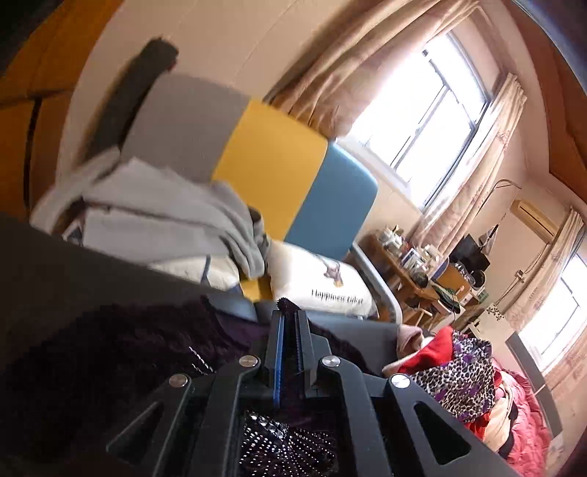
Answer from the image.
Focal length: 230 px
Pixel (134, 206) has a depth from the camera of 0.47 m.
The Euclidean distance from pixel (362, 92) to pixel (394, 174) measures 0.72 m.
Looking through the camera, pixel (264, 203) is about 0.86 m away.
Pixel (362, 92) is at a depth of 0.76 m.
Pixel (452, 267) has a depth from the camera of 1.91 m.
In the comparison between pixel (118, 261) and pixel (394, 174), the closer to the camera is pixel (118, 261).
